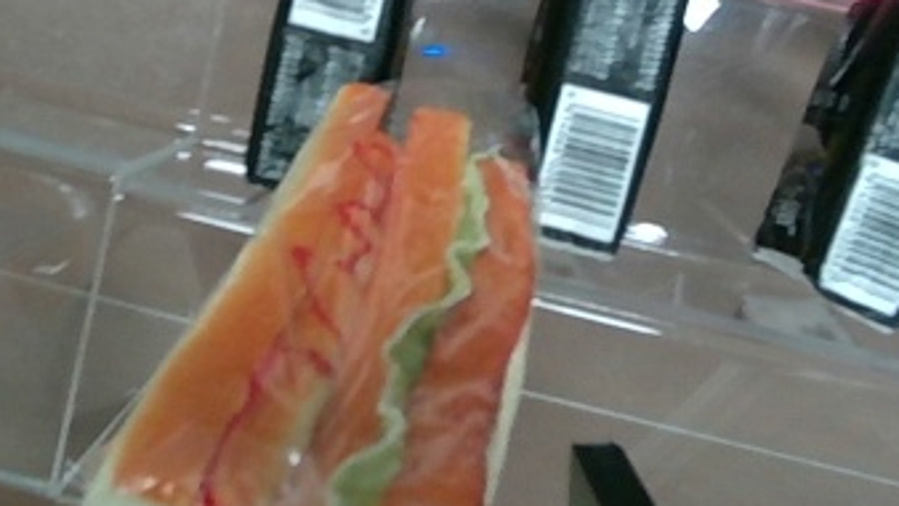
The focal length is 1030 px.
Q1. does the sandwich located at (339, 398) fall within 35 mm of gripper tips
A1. Yes.

